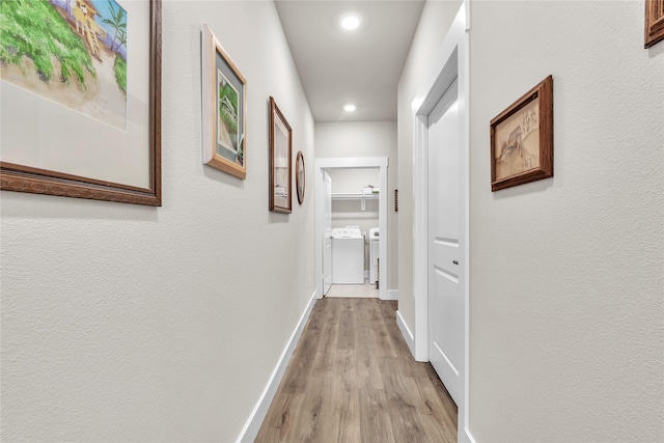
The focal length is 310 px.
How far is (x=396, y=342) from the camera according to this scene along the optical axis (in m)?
2.82

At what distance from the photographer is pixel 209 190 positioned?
44.1 inches

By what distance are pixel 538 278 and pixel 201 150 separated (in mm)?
1138

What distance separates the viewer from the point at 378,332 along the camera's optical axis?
10.1 ft

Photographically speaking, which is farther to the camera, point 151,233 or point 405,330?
point 405,330

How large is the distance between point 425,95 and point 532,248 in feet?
4.99

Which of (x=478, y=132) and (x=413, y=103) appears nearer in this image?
(x=478, y=132)

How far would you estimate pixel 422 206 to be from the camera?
2.43m

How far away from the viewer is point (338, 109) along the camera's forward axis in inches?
161

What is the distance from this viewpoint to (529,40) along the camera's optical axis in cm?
96

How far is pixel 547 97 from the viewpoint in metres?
0.85

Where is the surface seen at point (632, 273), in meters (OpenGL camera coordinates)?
(0.59, -0.10, -0.62)

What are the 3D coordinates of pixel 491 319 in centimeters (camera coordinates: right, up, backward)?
(62, -38, -121)

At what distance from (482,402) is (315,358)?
148 centimetres

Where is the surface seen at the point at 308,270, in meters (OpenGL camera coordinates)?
(-0.27, -0.57, -3.67)

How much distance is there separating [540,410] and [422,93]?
6.38 ft

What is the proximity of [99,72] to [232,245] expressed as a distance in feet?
2.67

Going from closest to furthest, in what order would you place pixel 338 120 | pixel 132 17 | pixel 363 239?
pixel 132 17
pixel 338 120
pixel 363 239

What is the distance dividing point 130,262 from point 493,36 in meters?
1.42

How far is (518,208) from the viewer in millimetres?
1029

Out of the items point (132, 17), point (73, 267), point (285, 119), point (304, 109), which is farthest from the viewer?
point (304, 109)

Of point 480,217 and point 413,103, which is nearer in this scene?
point 480,217

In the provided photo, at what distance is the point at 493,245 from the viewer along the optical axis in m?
1.19
